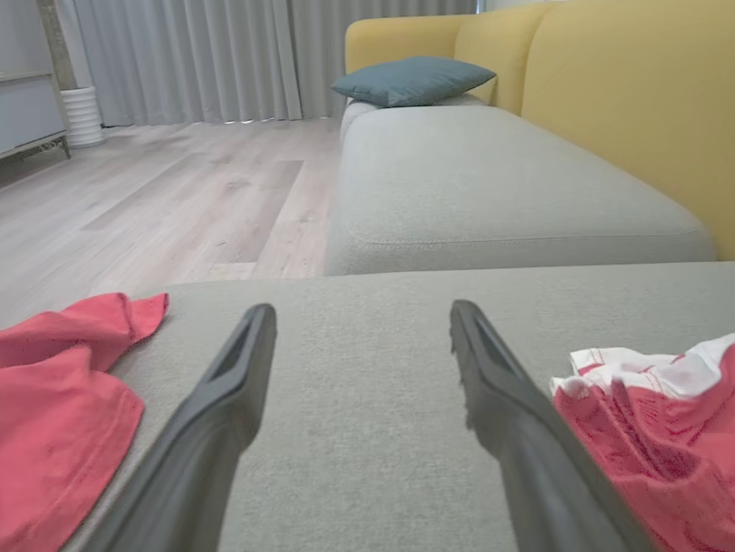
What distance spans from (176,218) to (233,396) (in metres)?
1.78

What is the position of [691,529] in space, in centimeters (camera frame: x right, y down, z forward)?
(12.9, 10.1, 17.2)

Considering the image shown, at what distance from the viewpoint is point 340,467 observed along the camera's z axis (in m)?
0.25

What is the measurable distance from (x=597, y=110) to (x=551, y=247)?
1.989ft

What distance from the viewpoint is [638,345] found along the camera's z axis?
12.66 inches

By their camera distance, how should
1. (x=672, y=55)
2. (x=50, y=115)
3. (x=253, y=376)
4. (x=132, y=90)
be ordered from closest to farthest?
1. (x=253, y=376)
2. (x=672, y=55)
3. (x=50, y=115)
4. (x=132, y=90)

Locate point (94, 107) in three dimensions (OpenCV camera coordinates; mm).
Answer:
(-1877, -1160, 2976)

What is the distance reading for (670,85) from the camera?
778mm

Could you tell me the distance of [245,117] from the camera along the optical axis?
366.2 cm

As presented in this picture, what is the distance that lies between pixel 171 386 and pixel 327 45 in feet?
11.97

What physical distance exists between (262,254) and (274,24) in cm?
271.9

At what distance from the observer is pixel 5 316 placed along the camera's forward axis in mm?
1115

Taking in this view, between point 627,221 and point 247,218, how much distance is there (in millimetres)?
1328

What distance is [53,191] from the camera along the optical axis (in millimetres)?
2082

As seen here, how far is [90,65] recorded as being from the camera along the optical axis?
347.4 cm

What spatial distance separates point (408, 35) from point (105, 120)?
2687 millimetres

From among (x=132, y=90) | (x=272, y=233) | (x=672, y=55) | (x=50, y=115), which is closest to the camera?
(x=672, y=55)

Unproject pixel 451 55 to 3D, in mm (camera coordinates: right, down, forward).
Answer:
(490, -1295, 2605)

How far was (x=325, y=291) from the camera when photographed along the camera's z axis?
43.4 cm

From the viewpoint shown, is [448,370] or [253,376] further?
[448,370]

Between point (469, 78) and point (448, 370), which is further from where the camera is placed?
point (469, 78)

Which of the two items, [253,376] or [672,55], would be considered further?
[672,55]

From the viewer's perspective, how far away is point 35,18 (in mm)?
2739
